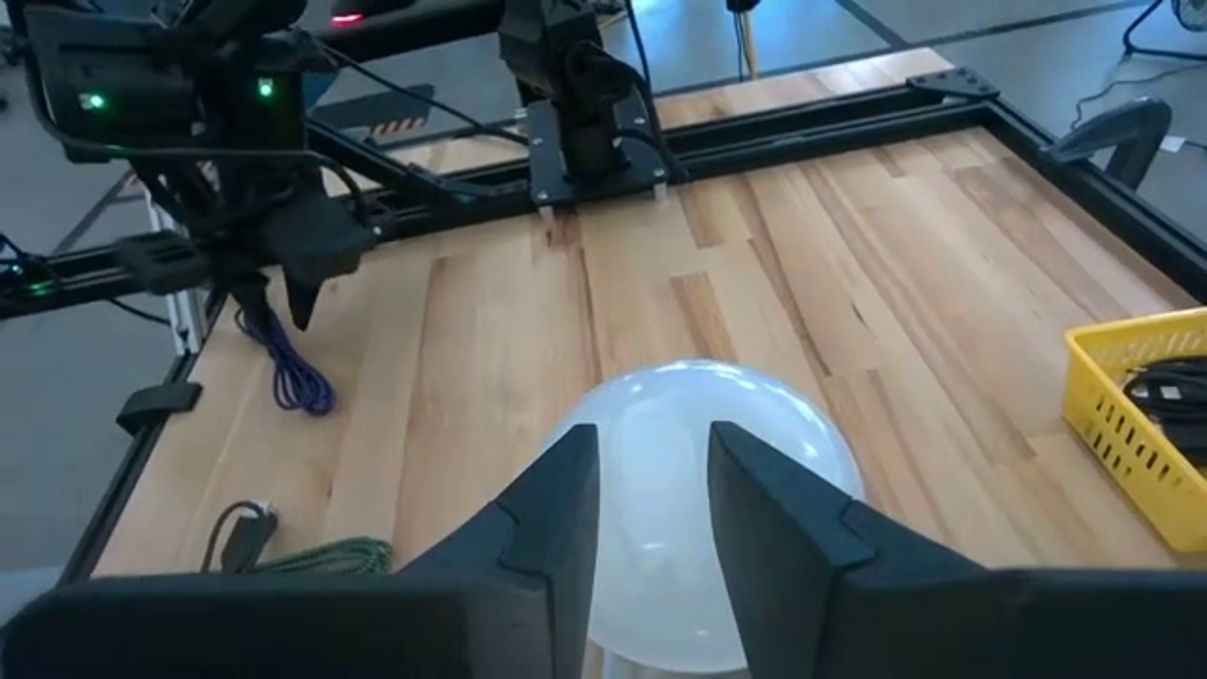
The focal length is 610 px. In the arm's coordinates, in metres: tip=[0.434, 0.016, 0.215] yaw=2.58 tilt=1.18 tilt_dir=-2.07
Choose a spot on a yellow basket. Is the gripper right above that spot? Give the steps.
Yellow basket: at (1113, 347)
Where the gripper would land: (678, 580)
Offset right in the picture: about 0.239 m
Offset up in the picture: about 0.165 m
Picture right, in the arm's axes = (cos(yaw), sin(yaw)) = (cos(2.58), sin(2.58)) = (-0.846, 0.533)
Picture up, in the arm's axes = (-sin(yaw), cos(yaw)) = (-0.533, -0.846)
Move = offset right * picture right + offset up * picture up = 0.239 * (-0.846, 0.533) + 0.165 * (-0.533, -0.846) = (-0.290, -0.012) m
Target = tip + move = (0.434, 0.016) + (-0.290, -0.012) = (0.144, 0.004) m
Distance to move = sqrt((-0.290)^2 + (-0.012)^2) = 0.290 m
Lined up (within 0.02 m)? 0.290 >= 0.02, so no
